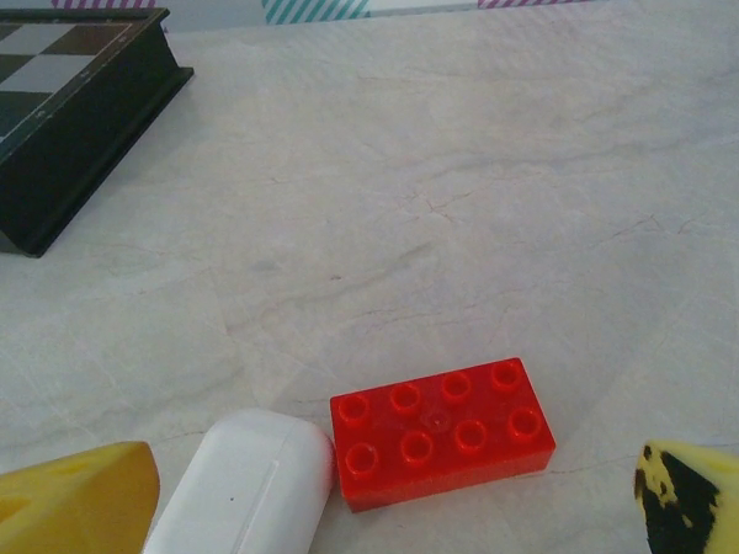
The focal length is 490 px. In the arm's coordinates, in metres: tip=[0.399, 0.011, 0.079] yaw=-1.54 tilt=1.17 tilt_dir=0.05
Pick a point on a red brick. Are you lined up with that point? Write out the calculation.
Red brick: pixel (441, 429)
Where the gripper would land, going straight down: (411, 549)
Error right in the image ≈ 0.011 m
Error up in the image ≈ 0.028 m
Image right, in the arm's axes = (cos(yaw), sin(yaw)) = (cos(-1.54), sin(-1.54)) = (0.031, -1.000)
Image up, in the arm's axes = (-sin(yaw), cos(yaw)) = (1.000, 0.031)
Move = error right * image right + error up * image up = 0.011 * (0.031, -1.000) + 0.028 * (1.000, 0.031) = (0.028, -0.010) m
New position = tip + move = (0.399, 0.011) + (0.028, -0.010) = (0.427, 0.001) m
Length of the move = sqrt(0.028^2 + (-0.010)^2) = 0.030 m
Lined up (within 0.02 m)? 0.030 >= 0.02, so no
